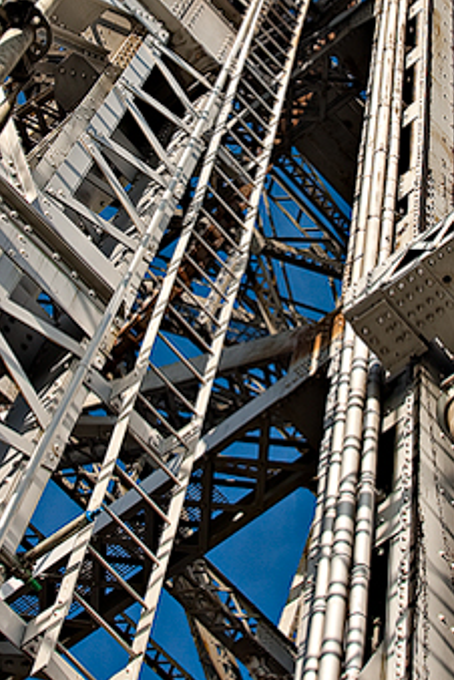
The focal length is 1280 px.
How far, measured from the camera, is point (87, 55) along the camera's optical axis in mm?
11419

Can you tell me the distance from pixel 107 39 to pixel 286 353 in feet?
12.8

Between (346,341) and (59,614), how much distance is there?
3.66 metres

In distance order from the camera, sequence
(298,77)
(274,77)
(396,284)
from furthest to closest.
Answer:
1. (298,77)
2. (274,77)
3. (396,284)

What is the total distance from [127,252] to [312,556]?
2709mm

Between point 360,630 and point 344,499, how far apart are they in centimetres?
98

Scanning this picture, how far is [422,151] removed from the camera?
11.6 meters

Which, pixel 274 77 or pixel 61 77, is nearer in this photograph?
pixel 61 77

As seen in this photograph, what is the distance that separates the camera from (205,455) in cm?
1286

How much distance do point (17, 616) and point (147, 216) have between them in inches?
148

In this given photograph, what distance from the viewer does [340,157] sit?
1853cm

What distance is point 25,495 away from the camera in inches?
291

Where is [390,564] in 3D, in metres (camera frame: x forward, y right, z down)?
(7.96, 0.99, 1.34)

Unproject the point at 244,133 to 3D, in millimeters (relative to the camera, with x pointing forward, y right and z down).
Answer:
(13631, 181, -2211)

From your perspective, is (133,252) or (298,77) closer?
(133,252)

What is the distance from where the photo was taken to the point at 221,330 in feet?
34.6

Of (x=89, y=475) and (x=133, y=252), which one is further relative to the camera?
(x=89, y=475)

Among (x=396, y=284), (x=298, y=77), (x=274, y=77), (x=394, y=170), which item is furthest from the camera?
(x=298, y=77)

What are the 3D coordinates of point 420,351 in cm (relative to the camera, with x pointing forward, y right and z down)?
(920, 139, 8)

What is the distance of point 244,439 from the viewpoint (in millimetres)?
13017

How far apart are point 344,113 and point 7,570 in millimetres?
11597

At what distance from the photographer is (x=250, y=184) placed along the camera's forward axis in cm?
1229

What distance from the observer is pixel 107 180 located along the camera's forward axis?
33.1ft
